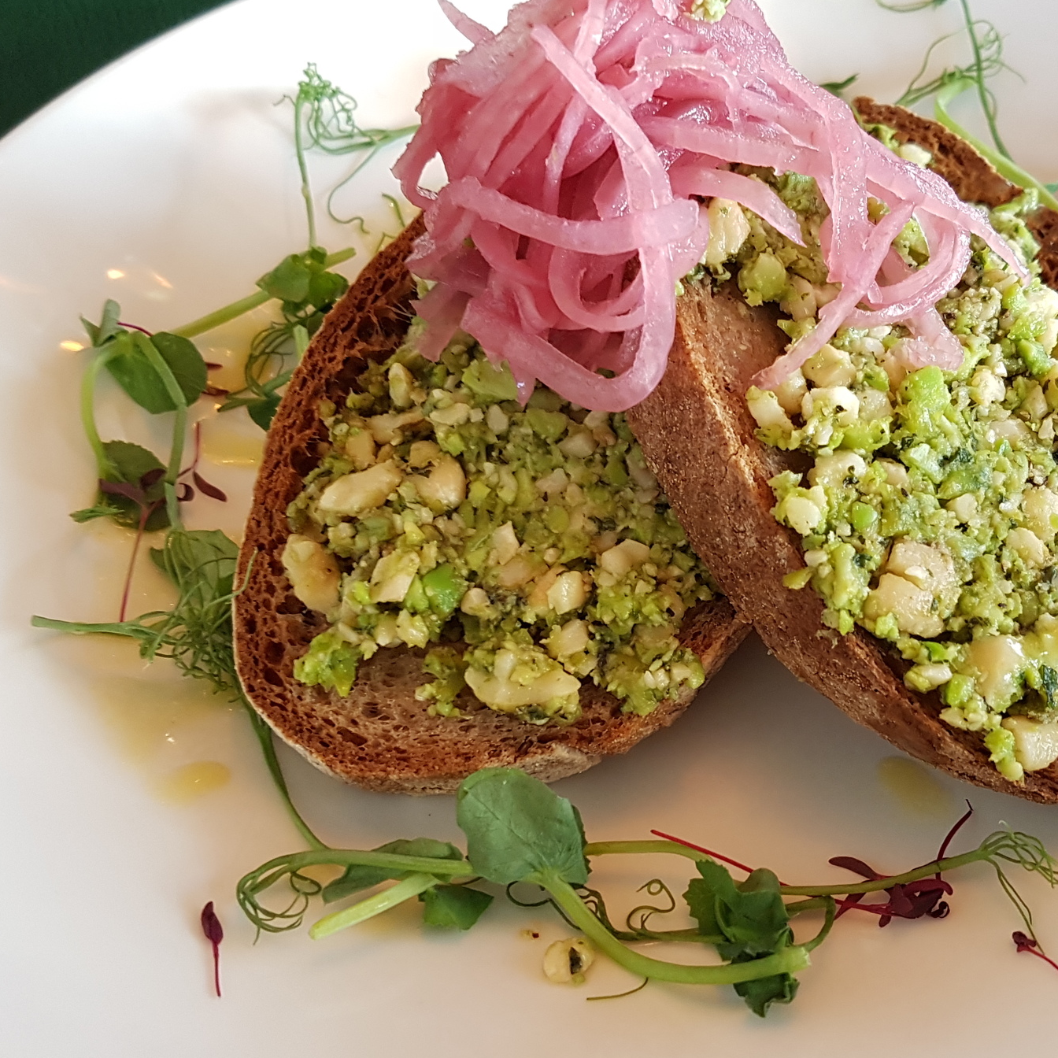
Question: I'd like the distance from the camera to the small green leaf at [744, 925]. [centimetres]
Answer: The distance from the camera to the small green leaf at [744, 925] is 22 centimetres.

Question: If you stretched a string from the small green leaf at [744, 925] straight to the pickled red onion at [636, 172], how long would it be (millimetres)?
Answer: The actual distance between the small green leaf at [744, 925] and the pickled red onion at [636, 172] is close to 106 millimetres.

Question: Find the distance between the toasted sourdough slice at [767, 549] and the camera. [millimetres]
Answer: Looking through the camera, the toasted sourdough slice at [767, 549] is about 223 millimetres away.

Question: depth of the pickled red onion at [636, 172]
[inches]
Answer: Seen from the camera, the pickled red onion at [636, 172] lies at a depth of 9 inches.

